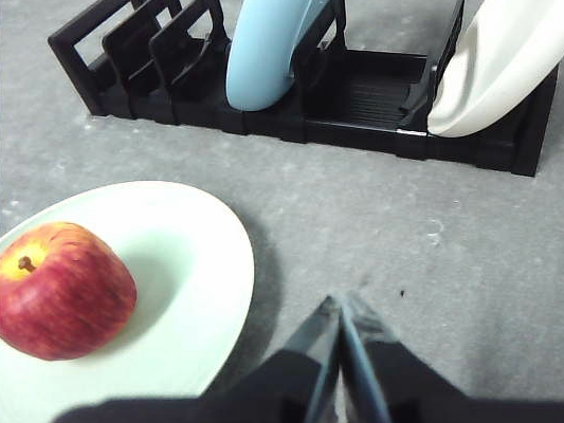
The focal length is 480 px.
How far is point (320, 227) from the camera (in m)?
0.333
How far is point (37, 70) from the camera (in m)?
0.531
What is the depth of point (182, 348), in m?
0.282
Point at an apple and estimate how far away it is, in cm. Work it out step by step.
Pixel: (66, 291)
Endpoints: (11, 245), (104, 344)
Size in pixels = √((104 - 11)² + (344 - 245)²) = 136 px
Actual size ≈ 7.4 cm
Depth = focal length × actual size / size in pixels = 480 × 7.4 / 136 = 26.1 cm
